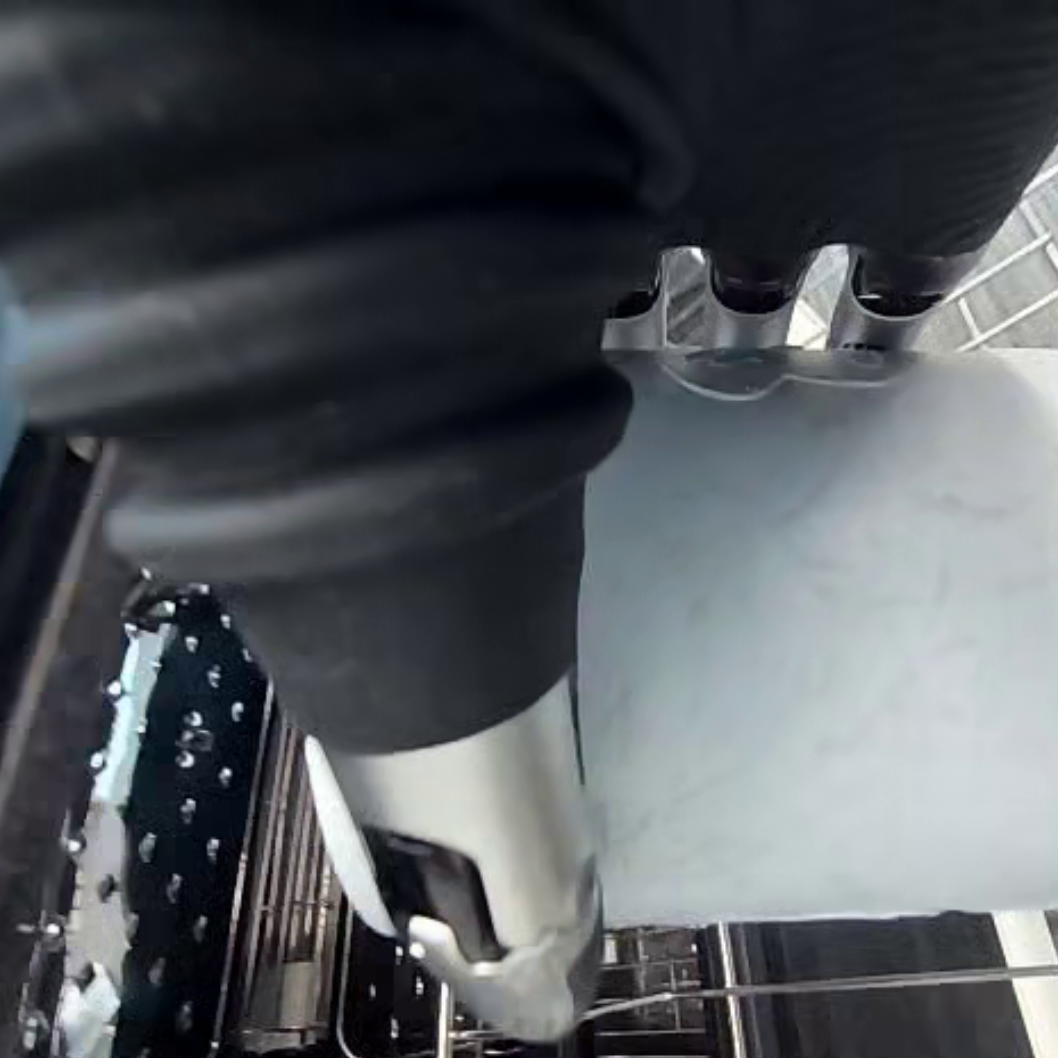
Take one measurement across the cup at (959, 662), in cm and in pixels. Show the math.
Real span ≈ 7.8 cm
Opposite edges: (957, 354), (961, 909)
Span in pixels = sqrt((961 - 957)^2 + (909 - 354)^2) = 555 px
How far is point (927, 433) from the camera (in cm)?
9.4
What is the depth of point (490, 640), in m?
0.06
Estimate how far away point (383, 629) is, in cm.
5.8
